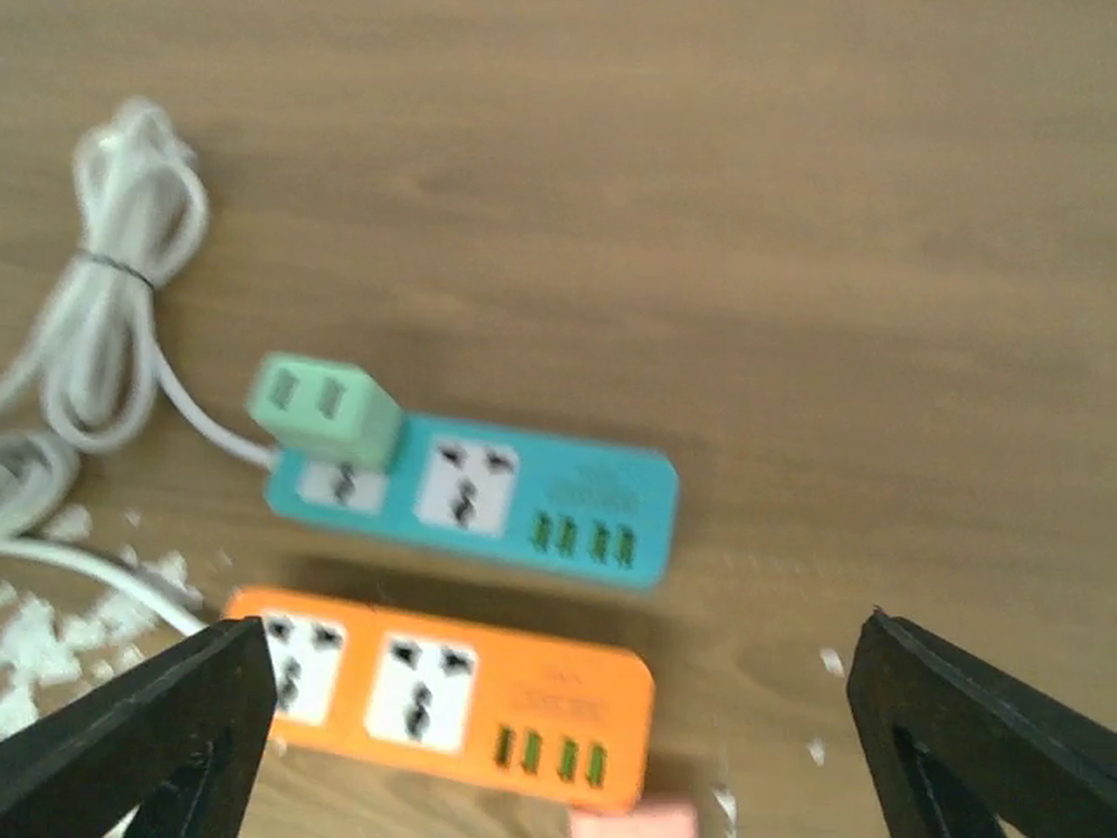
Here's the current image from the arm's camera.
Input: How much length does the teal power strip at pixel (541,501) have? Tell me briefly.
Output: 0.156 meters.
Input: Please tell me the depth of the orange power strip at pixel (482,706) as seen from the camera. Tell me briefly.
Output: Estimated at 0.232 meters.
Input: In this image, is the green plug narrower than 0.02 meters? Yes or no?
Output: no
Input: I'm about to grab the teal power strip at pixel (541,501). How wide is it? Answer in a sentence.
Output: It measures about 0.050 meters.
